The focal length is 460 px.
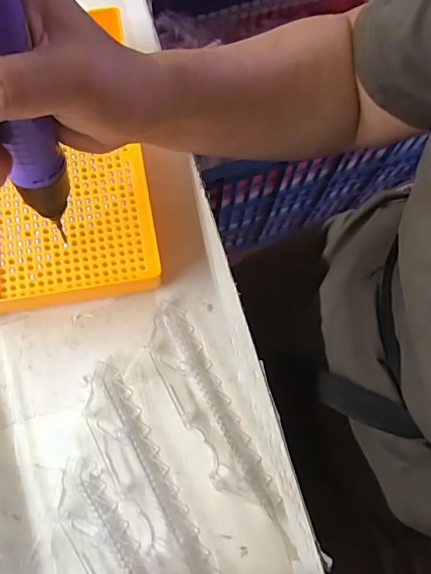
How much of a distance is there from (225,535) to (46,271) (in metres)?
0.228

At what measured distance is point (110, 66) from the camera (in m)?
0.215

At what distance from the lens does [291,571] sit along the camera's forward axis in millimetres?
304

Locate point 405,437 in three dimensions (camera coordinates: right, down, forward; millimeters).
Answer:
(146, 116, 360)

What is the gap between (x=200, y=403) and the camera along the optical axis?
0.335m

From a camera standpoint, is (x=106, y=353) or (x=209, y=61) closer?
(x=209, y=61)

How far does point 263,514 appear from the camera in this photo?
31.3 centimetres

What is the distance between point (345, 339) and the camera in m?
0.411

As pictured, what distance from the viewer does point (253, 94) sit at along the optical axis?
0.297 m

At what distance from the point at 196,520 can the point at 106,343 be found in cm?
14.0

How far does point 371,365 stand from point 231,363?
12.1 cm

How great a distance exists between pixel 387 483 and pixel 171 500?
0.624ft

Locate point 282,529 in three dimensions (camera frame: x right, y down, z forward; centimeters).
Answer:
(4.5, 16.5, 31.1)

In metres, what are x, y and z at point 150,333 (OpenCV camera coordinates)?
(-0.049, 0.035, 0.346)

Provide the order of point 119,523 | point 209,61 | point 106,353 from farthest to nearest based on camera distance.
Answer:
point 106,353 > point 119,523 > point 209,61

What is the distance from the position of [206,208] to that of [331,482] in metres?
0.306

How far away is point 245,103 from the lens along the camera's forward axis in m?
0.296

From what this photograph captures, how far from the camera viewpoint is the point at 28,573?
290 mm

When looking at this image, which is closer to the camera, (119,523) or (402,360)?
(119,523)

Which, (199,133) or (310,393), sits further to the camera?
(310,393)

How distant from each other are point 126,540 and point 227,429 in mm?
100

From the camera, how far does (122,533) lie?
303mm

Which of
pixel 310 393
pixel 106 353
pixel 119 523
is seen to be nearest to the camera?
pixel 119 523
